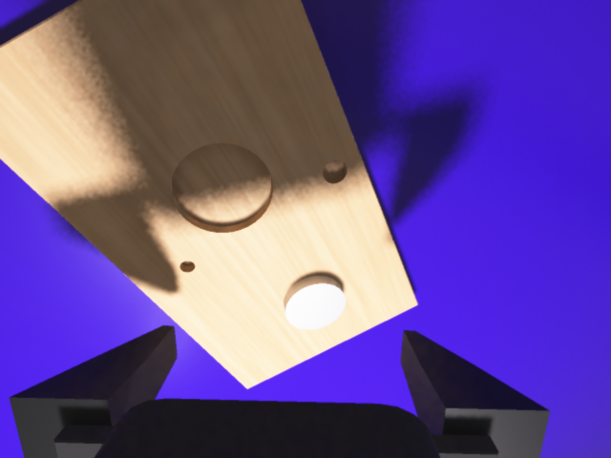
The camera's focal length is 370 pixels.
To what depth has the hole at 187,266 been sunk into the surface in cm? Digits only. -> 0.5
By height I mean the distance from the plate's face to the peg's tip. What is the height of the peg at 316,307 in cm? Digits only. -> 0.6
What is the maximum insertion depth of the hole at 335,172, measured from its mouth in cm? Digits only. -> 0.5
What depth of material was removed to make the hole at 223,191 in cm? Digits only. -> 0.5
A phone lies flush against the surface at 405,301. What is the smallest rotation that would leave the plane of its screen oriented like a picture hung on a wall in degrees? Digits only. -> 90
